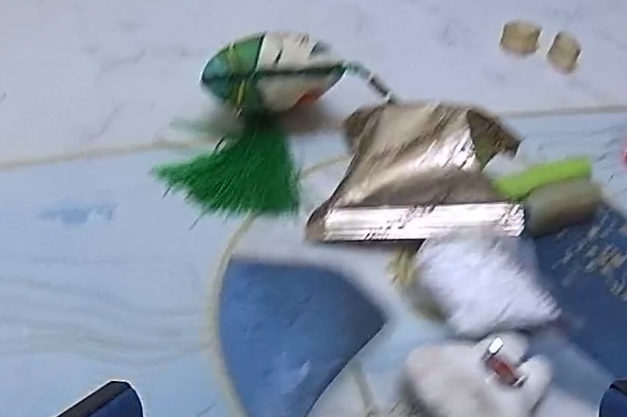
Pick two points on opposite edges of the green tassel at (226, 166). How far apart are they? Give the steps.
Actual size ≈ 6.9 cm
Opposite edges: (159, 166), (295, 166)
Size in the image = 295 - 159 = 136 px
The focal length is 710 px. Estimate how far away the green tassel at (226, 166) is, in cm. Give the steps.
Distance from the camera = focal length * actual size / size in the image = 710 * 6.9 / 136 = 36.0 cm
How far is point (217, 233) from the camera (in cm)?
31.8
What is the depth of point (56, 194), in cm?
31.6
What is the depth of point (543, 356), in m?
0.30
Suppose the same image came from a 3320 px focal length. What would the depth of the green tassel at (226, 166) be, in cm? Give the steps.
Distance from the camera = focal length * actual size / size in the image = 3320 * 6.9 / 136 = 168.4 cm
